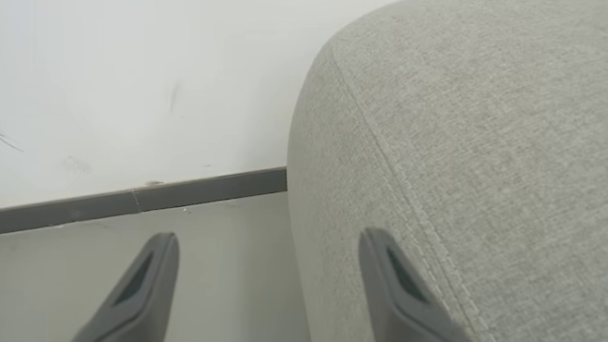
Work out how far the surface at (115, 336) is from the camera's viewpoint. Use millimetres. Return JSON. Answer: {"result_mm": 74}
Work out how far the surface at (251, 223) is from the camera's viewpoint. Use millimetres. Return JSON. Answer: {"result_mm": 732}
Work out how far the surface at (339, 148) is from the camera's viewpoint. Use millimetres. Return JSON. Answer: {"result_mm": 279}
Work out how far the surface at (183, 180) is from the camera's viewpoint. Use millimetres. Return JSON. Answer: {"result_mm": 741}
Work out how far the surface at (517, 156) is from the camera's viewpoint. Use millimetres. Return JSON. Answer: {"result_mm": 192}
